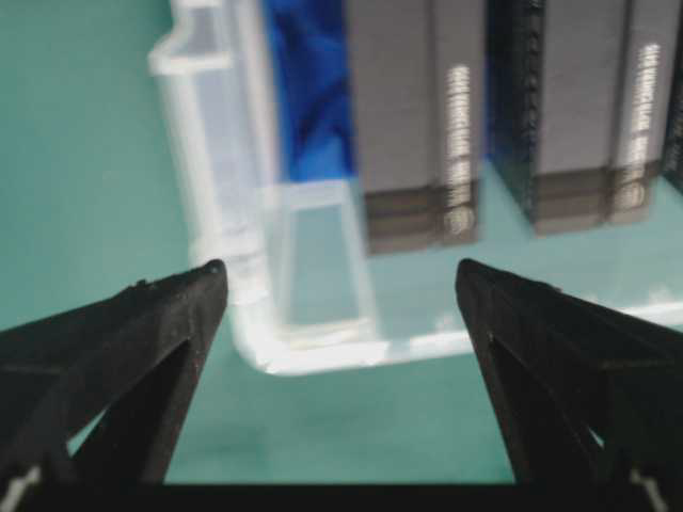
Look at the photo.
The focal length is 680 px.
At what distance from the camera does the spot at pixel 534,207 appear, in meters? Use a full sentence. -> The spot at pixel 534,207 has a depth from the camera of 0.311m.
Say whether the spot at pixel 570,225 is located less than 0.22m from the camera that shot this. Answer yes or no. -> no
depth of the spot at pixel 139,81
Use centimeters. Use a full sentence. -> The estimated depth of the spot at pixel 139,81 from the camera is 37.2cm.
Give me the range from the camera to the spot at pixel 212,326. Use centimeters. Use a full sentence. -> The z-distance from the camera to the spot at pixel 212,326 is 16.0cm.
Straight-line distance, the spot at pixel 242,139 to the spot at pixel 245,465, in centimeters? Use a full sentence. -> The direct distance between the spot at pixel 242,139 and the spot at pixel 245,465 works out to 36.3cm.
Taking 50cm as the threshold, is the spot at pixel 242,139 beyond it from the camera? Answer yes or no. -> no
